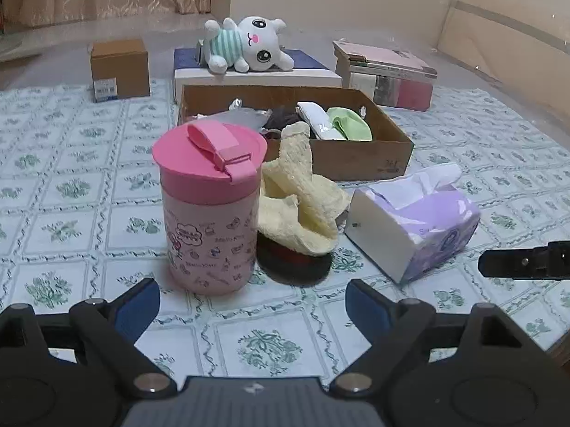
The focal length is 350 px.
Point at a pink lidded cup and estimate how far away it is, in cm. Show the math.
Position in the image: (210, 208)
Endpoints: (162, 202), (257, 212)
Span in the image = √((257 − 162)² + (212 − 202)²) = 96 px
Real span ≈ 7.7 cm
Depth = focal length × real span / span in the image = 350 × 7.7 / 96 = 28.1 cm
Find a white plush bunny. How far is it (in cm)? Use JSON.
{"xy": [249, 44], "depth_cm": 64.3}
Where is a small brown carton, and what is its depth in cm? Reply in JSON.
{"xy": [119, 67], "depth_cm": 63.5}
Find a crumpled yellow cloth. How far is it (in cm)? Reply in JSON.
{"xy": [300, 203], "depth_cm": 35.9}
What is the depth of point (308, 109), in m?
0.508
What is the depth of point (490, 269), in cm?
18.4
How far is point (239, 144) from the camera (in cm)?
25.0
